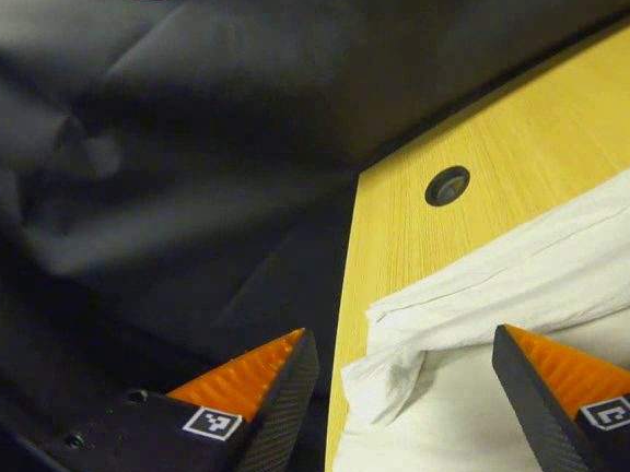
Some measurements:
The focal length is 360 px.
Query: how much further is the surface at (481, 74) than the surface at (525, 178) from the cam
In centimetres, please. Answer in JSON.
Result: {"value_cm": 11.2}
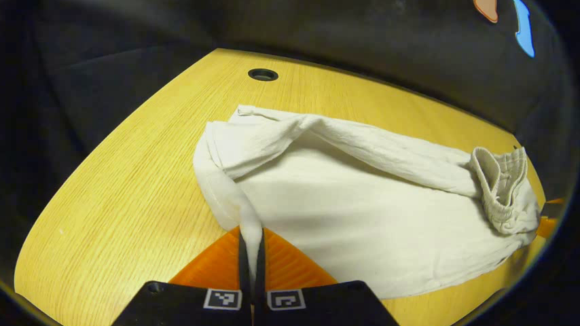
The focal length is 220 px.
Query: how much further is the surface at (74, 106) than the surface at (316, 13) from the cam
In centimetres, please. Answer in JSON.
Result: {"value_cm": 7.2}
